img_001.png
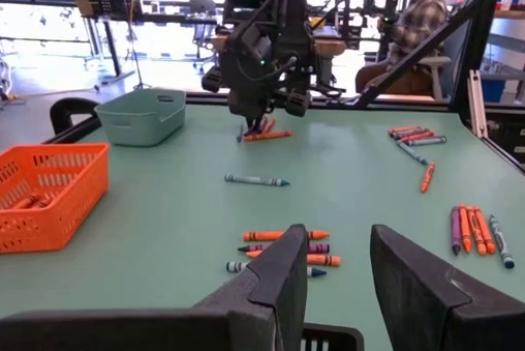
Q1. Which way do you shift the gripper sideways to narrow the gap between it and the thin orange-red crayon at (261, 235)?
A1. left

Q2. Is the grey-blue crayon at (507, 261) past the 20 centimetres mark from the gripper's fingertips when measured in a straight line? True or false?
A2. True.

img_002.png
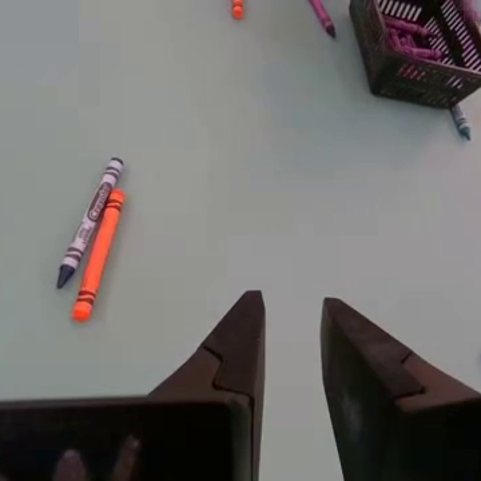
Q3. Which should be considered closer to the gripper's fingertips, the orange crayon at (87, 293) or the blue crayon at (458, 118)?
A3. orange crayon

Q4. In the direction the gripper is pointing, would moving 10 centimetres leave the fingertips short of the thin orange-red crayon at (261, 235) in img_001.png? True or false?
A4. True.

